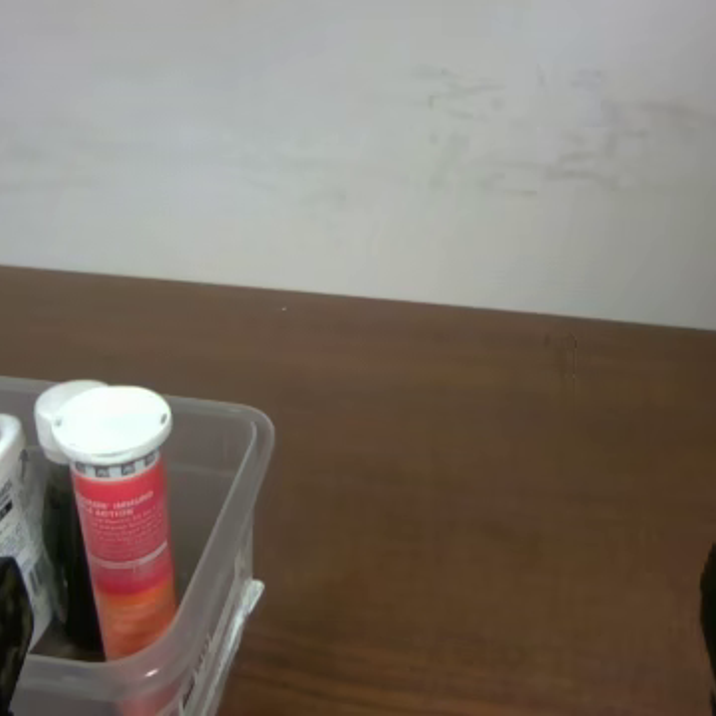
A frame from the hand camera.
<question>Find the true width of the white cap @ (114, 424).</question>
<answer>It measures about 33mm.</answer>
